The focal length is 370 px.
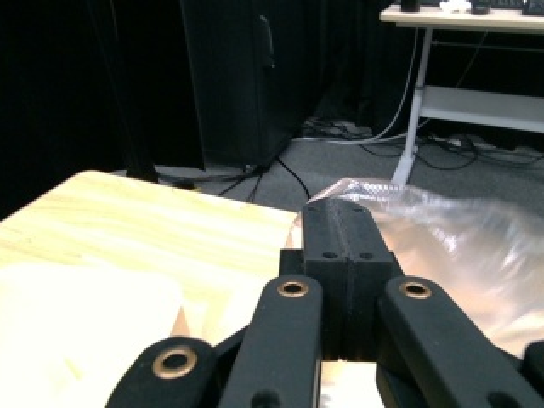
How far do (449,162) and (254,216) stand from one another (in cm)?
160.1

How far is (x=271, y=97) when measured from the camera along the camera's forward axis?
1.632m

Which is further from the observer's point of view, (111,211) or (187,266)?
(111,211)

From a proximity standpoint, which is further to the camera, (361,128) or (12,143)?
(361,128)

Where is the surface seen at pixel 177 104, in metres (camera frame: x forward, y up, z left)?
(1.534, 0.405, 0.380)

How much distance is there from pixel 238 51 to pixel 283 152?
2.250ft

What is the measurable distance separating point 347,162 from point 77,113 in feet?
4.043

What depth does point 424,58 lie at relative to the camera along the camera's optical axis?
5.029 feet

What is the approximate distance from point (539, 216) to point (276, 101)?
123.3 centimetres

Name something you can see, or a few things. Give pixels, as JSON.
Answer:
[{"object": "crinkly clear plastic bag", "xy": [485, 255]}]

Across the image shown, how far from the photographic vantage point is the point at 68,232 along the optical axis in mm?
547

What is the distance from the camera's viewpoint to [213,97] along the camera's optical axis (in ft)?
5.095

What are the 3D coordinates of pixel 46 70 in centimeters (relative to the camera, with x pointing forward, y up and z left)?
(139.2, 48.3, 81.0)

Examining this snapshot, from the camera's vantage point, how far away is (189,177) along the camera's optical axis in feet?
5.788

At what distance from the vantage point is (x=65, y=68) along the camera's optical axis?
1458 millimetres

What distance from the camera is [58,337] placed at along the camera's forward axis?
1.065ft

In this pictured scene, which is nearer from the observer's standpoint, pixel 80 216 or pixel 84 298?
pixel 84 298

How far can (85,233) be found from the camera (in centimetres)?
53.9
